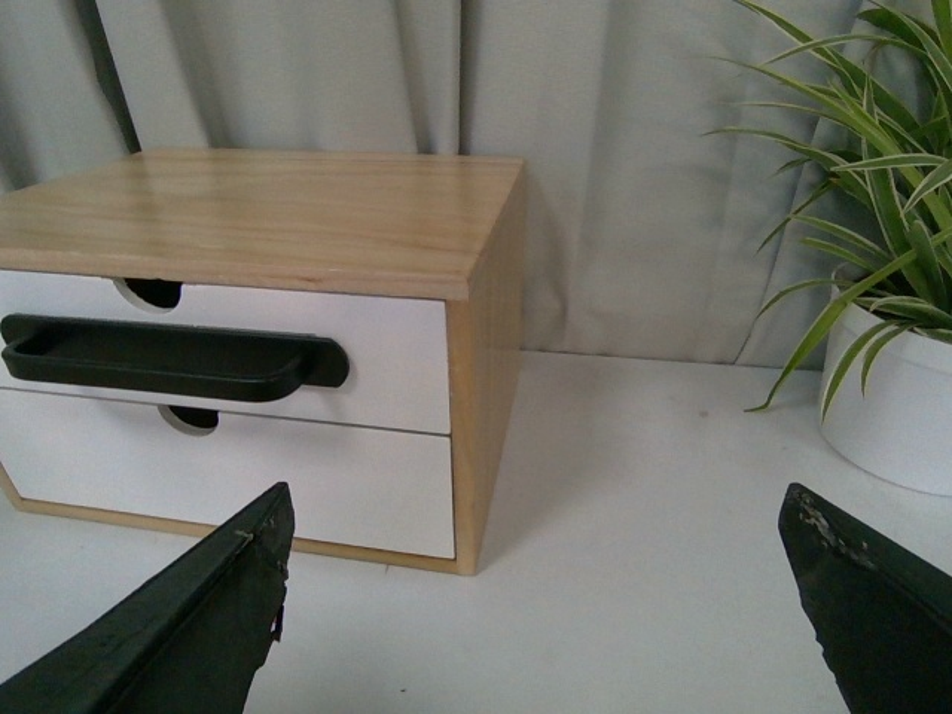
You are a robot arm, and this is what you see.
**Question:** Please estimate how far the plant @ [893, 393] lies ahead of the gripper tips along its pointing axis. A rough figure will do.
**Answer:** Around 11 inches

**Question:** how far left-right is the plant @ [893, 393] relative to the hand
A rough figure will do.
**Answer:** Right: 11 inches

